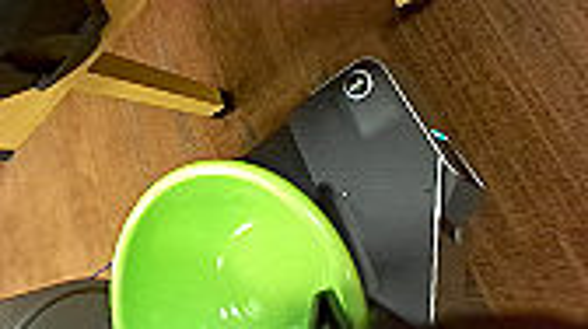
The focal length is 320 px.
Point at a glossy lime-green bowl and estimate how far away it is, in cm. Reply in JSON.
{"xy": [232, 250], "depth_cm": 17.1}
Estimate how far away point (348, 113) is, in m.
0.578
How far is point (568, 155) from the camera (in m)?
0.637
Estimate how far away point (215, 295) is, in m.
0.163
